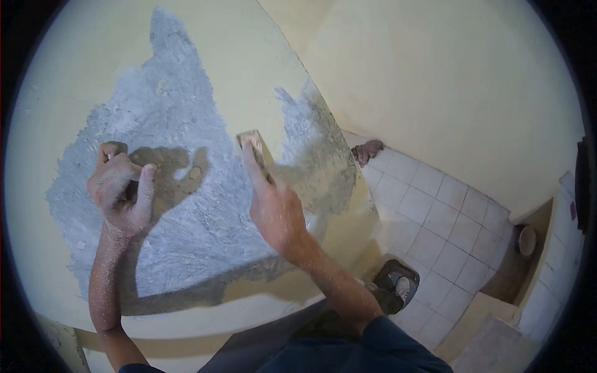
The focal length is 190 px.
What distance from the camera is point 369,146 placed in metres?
2.079

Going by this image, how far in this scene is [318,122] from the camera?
38.5 centimetres

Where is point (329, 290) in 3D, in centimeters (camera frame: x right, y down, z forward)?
(5.0, 17.3, 27.9)

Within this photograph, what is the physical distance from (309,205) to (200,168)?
0.325 metres

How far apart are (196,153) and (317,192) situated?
34.5 cm

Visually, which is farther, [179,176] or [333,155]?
[333,155]

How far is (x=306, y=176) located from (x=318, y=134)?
0.338ft

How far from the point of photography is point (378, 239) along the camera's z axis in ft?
5.782

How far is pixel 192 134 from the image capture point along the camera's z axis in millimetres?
216

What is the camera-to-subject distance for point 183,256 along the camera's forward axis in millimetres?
288

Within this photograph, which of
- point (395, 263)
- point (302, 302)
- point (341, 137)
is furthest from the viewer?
point (395, 263)

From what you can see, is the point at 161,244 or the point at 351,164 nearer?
the point at 161,244

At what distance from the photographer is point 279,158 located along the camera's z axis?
0.355 metres

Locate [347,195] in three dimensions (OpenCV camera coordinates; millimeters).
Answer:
(178, 38, 687)

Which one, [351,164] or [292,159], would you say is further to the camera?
[351,164]

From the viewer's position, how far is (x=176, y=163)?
0.216 metres

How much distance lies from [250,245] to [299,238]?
0.195m

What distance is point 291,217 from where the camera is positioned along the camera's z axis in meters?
0.264

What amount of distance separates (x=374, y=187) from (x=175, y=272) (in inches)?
81.61

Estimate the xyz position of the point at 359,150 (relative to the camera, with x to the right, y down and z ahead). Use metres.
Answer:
(0.733, -0.421, 2.210)

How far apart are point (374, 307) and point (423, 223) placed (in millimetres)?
1818

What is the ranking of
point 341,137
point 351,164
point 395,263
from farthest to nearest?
point 395,263, point 351,164, point 341,137

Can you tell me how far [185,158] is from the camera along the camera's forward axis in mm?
223
